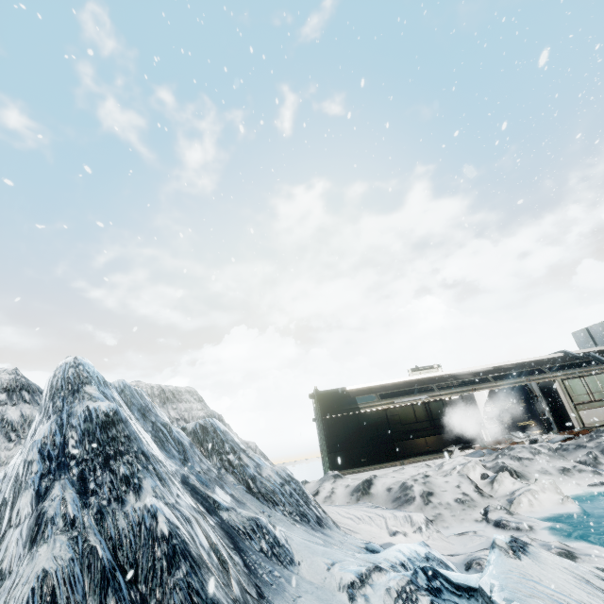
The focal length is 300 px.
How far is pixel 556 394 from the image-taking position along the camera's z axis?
17672mm

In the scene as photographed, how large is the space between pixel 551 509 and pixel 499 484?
1618 millimetres

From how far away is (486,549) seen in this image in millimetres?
6695

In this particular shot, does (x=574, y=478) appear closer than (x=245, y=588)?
No

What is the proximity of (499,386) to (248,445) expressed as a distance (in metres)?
15.2

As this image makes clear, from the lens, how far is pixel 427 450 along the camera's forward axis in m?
16.4

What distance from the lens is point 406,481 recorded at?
11.2 metres

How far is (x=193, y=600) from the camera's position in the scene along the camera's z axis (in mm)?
2959

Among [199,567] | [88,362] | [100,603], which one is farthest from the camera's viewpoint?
[88,362]

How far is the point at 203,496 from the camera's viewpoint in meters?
5.08

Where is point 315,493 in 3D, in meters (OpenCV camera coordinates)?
(0.54, 7.55, 11.93)

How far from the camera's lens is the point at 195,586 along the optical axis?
308 cm

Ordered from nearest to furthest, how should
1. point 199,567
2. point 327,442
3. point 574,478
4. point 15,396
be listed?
1. point 199,567
2. point 15,396
3. point 574,478
4. point 327,442

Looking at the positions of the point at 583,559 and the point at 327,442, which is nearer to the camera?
the point at 583,559

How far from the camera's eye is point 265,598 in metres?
3.76

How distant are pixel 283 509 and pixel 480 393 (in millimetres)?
15222

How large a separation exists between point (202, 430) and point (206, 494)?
2.64 metres

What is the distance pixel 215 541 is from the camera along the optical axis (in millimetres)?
3996

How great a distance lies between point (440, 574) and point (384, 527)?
5118 millimetres

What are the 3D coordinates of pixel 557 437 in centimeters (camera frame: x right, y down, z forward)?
(1279, 679, 1513)

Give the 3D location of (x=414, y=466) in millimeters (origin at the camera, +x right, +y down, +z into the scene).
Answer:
(5179, 7562, 13867)

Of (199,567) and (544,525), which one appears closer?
(199,567)

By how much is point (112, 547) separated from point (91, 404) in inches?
93.7
